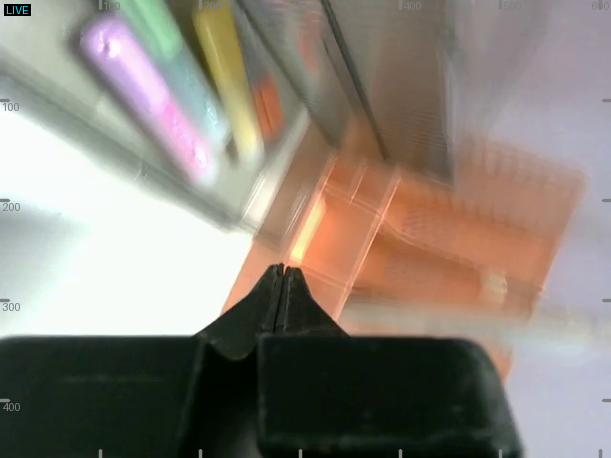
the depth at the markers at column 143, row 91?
7.7 in from the camera.

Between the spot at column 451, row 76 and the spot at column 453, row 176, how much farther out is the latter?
Depth difference is 4.1 in.

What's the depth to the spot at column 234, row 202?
That's 12.7 in.

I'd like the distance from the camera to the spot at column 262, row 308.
The depth is 3.8 in.

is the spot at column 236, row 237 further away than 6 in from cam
yes

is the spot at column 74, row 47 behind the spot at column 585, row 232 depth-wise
no

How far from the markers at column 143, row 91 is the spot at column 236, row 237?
About 6.7 in apart.

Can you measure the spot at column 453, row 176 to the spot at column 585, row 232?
17.3 in or so.

